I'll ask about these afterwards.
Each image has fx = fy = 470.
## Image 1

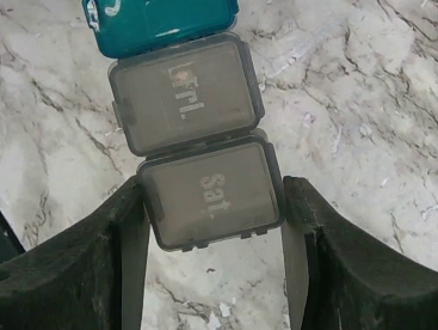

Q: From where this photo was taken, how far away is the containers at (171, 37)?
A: 123 mm
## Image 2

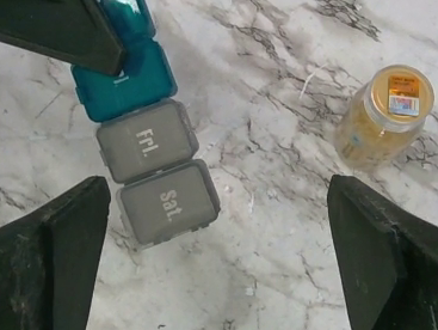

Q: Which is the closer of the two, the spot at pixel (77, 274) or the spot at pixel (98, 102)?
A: the spot at pixel (77, 274)
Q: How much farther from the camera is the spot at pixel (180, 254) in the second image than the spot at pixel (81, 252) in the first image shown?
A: 266 mm
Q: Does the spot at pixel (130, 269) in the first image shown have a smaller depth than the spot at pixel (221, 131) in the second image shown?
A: yes
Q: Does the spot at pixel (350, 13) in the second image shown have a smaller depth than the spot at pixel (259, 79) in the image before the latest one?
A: no
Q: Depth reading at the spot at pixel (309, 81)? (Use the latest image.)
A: 384 mm
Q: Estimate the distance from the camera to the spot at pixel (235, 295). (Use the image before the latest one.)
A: 284 mm
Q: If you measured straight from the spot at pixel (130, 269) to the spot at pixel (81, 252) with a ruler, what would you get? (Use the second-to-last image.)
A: 30 mm
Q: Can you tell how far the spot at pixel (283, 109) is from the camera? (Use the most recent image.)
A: 378 mm
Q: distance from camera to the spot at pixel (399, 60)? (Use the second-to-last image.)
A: 270 mm
